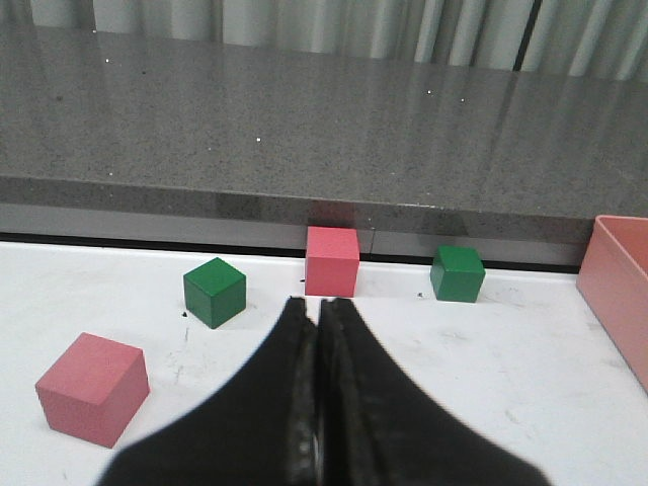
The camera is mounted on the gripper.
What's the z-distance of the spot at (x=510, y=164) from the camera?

Approximately 726 mm.

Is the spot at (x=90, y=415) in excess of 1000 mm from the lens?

No.

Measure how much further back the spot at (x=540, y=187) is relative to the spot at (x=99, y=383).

Approximately 275 mm.

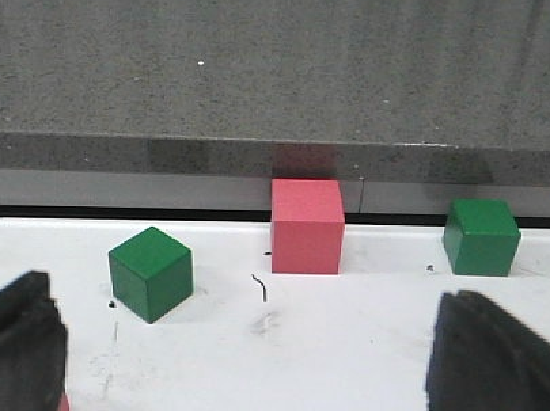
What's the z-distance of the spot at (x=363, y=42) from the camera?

Approximately 761 mm.

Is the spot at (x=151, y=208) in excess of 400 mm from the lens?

Yes.

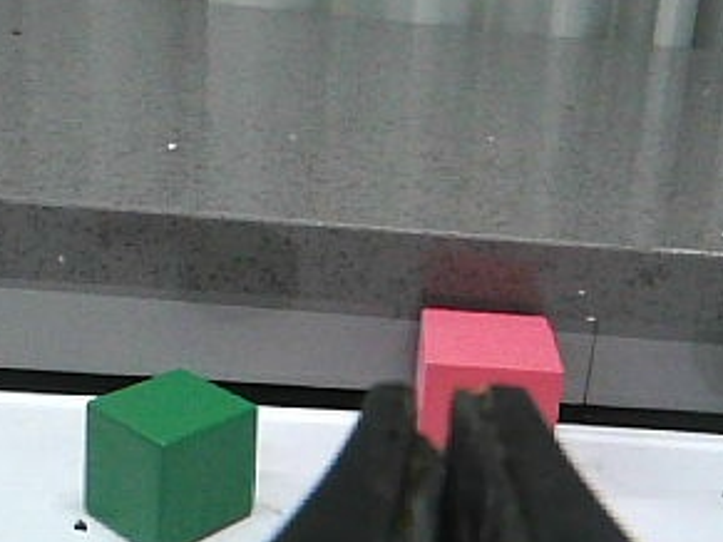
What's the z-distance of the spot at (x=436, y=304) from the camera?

Approximately 582 mm.

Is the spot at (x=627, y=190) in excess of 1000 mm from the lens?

No.

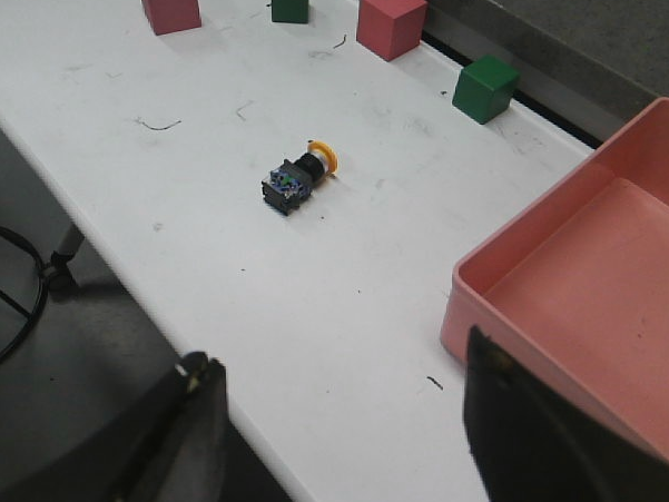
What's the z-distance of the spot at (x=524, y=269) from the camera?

Approximately 507 mm.

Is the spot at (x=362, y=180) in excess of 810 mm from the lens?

No.

